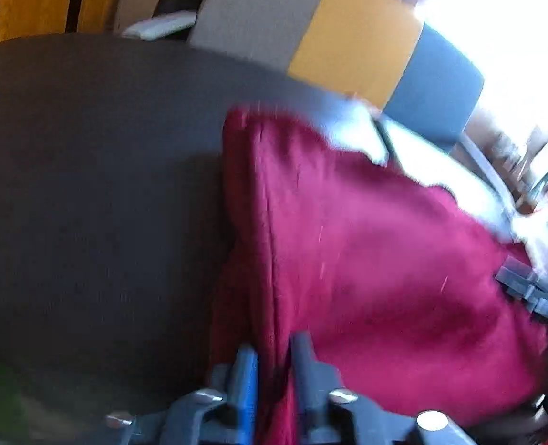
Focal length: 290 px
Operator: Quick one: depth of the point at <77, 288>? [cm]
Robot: Close to 13.7cm.
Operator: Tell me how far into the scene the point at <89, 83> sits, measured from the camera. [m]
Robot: Approximately 0.285m.
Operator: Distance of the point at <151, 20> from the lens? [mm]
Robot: It's 608mm away.
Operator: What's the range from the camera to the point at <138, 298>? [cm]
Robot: 14.8cm from the camera.
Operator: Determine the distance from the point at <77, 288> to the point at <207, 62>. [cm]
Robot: It's about 41.6cm.
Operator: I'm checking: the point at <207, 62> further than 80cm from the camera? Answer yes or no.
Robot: no
